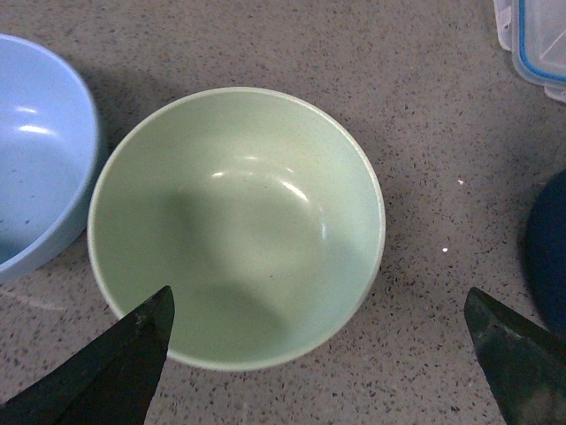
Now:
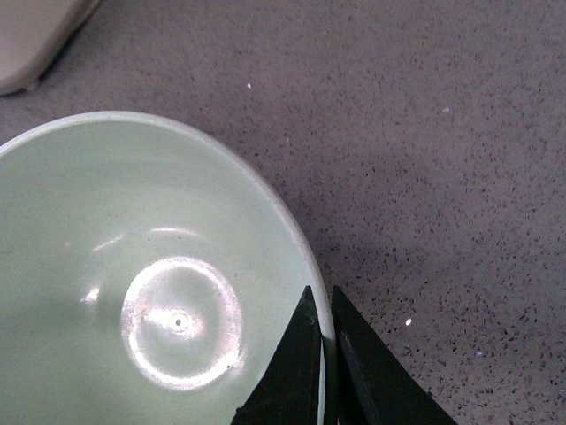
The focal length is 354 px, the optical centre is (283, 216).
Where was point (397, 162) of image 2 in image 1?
[241, 48]
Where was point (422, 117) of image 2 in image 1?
[270, 13]
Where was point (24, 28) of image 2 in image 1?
out of view
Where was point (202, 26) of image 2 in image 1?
out of view
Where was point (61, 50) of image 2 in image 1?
out of view
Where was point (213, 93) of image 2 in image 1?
out of view
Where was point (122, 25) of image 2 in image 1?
out of view
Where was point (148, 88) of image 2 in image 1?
out of view
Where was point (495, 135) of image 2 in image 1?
[330, 33]
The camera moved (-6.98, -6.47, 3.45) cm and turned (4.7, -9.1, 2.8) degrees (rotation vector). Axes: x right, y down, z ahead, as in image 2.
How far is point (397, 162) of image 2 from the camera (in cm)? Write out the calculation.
In image 1: (241, 48)
Lens distortion: small
Without the rotation = (241, 48) rotated by (-4.7, 9.1, -2.8) degrees = (291, 84)
Disparity in x = 291 − 397 = -106 px
Pixels from centre = 291 − 283 = 8 px
Depth = (focal length × move right − pixels from centre × move ahead) / disparity = (354 × (-6.98) − 8 × 3.45) / (-106) = (-2470.92 − 27.6) / (-106) = -2498.52 / (-106) = 23.6 cm
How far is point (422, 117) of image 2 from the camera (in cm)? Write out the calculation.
In image 1: (270, 13)
Lens distortion: small
Without the rotation = (270, 13) rotated by (-4.7, 9.1, -2.8) degrees = (317, 49)
Disparity in x = 317 − 422 = -105 px
Pixels from centre = 317 − 283 = 34 px
Depth = (focal length × move right − pixels from centre × move ahead) / disparity = (354 × (-6.98) − 34 × 3.45) / (-105) = (-2470.92 − 117.3) / (-105) = -2588.22 / (-105) = 24.6 cm
